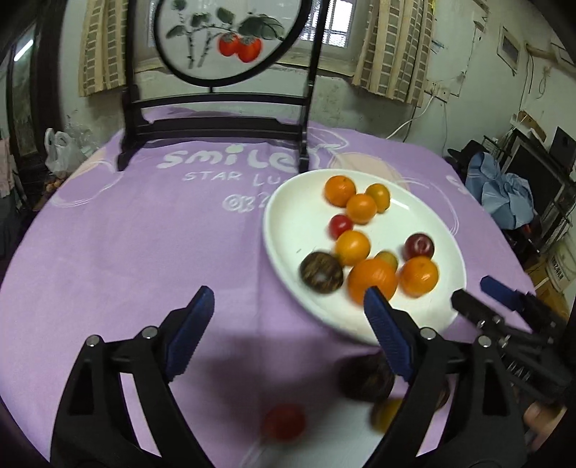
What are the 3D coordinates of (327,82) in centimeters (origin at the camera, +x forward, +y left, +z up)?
(82.1, -17.8, 64.9)

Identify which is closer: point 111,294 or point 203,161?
point 111,294

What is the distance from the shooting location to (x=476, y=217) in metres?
0.33

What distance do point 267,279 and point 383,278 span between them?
0.11 m

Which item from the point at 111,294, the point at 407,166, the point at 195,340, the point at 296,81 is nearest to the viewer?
the point at 195,340

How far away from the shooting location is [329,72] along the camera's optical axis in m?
0.79

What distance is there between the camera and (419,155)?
47.2 cm

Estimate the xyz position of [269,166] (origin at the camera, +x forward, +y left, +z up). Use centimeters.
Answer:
(34.4, 2.8, 9.9)

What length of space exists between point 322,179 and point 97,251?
308 millimetres

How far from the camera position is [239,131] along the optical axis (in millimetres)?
369

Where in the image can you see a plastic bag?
(62,151)

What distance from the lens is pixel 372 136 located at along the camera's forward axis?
48.7 centimetres

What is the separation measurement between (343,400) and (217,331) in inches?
4.68

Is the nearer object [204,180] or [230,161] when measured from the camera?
[204,180]

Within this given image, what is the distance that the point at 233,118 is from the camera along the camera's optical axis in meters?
0.36

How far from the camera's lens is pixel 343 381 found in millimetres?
132

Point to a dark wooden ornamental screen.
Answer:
(230,39)

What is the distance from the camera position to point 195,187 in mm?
285

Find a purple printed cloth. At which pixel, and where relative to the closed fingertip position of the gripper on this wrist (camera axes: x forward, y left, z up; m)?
(126, 234), offset (0.081, 0.191, 0.028)

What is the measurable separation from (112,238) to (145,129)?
26.1cm
